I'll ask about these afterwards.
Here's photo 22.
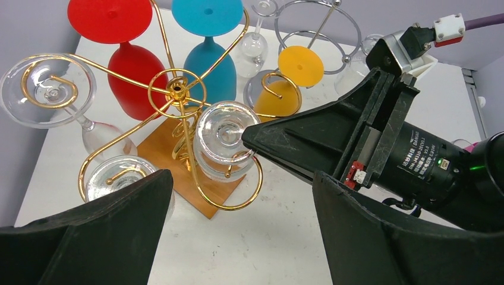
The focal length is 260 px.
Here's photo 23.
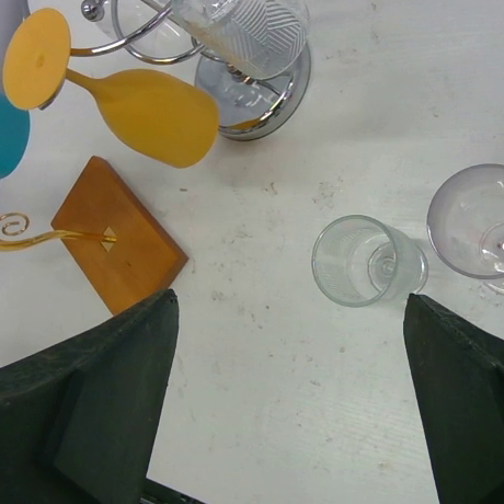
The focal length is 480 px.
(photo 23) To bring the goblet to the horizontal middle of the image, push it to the left.
